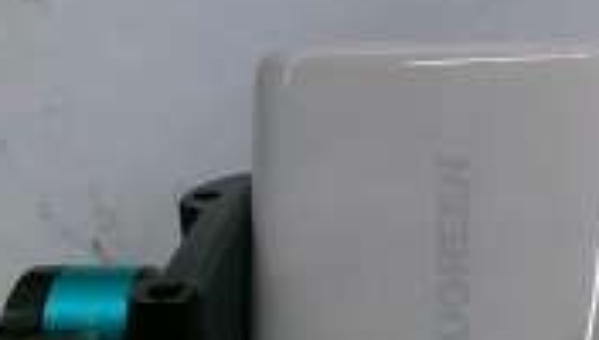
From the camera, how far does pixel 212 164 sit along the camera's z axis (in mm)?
205

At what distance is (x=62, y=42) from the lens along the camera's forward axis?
0.723 feet

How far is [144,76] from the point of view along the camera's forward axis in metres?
0.215

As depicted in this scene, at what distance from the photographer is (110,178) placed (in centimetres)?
20.9

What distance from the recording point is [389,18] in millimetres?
210

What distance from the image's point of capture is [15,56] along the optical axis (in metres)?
0.221

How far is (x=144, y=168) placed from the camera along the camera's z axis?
208mm

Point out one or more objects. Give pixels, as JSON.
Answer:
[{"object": "white charger", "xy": [444, 256]}]

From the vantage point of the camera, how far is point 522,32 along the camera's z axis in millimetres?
204
